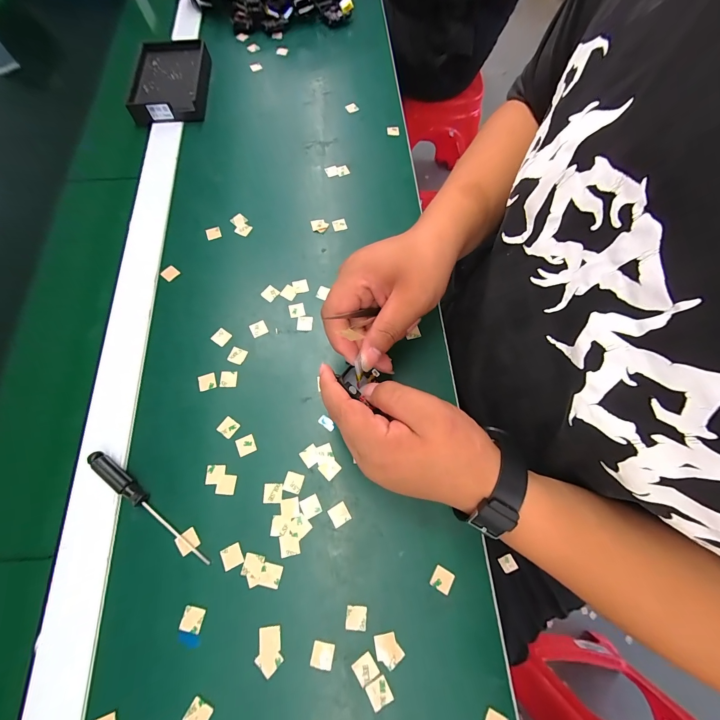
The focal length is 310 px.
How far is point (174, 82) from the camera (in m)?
0.42
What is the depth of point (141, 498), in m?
0.25
